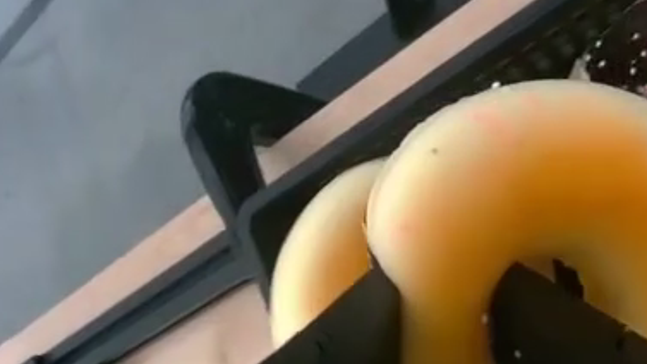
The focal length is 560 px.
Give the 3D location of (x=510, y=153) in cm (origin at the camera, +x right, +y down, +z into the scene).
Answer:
(3.2, -0.5, 9.2)

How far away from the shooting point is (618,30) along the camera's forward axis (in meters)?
0.110

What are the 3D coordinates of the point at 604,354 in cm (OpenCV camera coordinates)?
(3.4, 2.1, 6.3)

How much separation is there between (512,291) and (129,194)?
5.723ft

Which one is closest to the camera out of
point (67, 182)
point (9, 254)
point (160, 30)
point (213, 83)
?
point (213, 83)

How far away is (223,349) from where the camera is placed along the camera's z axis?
0.816 ft

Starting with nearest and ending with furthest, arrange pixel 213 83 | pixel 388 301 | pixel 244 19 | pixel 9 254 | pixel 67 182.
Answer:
pixel 388 301, pixel 213 83, pixel 244 19, pixel 67 182, pixel 9 254

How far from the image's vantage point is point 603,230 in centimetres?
9.2

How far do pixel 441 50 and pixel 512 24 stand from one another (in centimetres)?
6.2

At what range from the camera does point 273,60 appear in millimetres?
1424

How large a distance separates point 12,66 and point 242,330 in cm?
224.6

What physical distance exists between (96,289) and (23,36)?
213.6cm

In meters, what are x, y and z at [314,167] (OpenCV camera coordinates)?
(-0.002, -0.004, 0.162)

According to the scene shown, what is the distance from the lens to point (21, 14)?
213.9 centimetres

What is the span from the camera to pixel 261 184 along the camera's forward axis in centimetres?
20.4

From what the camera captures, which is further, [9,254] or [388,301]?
[9,254]

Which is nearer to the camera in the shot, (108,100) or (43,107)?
(108,100)

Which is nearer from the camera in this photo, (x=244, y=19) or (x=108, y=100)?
(x=244, y=19)

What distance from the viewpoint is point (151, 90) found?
1.697 metres

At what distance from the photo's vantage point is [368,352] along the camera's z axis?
0.226 ft

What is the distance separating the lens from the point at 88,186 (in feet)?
6.072
